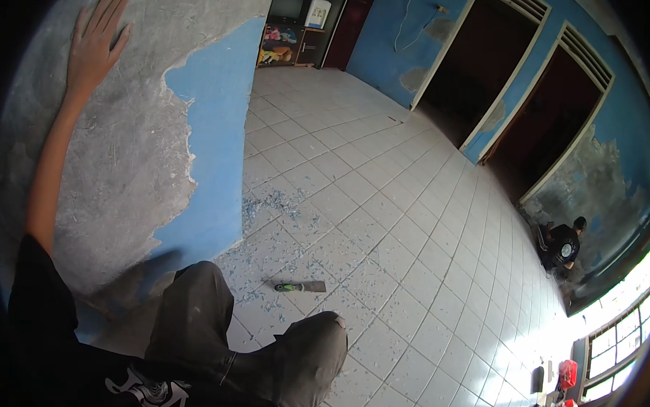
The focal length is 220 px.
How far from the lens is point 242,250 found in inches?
34.06

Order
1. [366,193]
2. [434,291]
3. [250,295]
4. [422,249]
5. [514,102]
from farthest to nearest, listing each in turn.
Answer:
1. [514,102]
2. [366,193]
3. [422,249]
4. [434,291]
5. [250,295]

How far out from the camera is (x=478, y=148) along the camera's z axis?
223.7 cm

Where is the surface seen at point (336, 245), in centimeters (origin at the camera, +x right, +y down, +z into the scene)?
(5.0, 18.6, 99.1)

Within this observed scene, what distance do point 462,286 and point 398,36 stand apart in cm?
274.9

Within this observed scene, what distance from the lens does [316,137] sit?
4.785 ft

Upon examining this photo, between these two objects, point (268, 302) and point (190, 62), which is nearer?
point (190, 62)

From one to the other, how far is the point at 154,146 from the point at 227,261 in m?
0.596

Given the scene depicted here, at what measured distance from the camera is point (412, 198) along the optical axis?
1363mm

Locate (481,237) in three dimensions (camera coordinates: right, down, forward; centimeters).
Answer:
(120.5, 26.4, 140.1)

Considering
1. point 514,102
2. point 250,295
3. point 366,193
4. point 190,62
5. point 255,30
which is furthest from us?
point 514,102

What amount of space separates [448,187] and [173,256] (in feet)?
6.196

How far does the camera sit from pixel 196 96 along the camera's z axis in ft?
1.104

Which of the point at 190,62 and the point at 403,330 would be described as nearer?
the point at 190,62

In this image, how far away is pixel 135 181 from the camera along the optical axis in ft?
1.107

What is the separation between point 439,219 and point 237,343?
4.443 ft

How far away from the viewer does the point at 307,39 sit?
216.8cm

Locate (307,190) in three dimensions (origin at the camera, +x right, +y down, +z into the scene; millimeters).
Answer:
(-89, -66, 1154)

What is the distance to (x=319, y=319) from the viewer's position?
0.506 meters

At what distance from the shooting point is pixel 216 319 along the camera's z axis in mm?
429

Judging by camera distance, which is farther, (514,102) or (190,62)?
(514,102)

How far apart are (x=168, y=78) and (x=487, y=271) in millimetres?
1809

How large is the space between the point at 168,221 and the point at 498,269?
75.95 inches
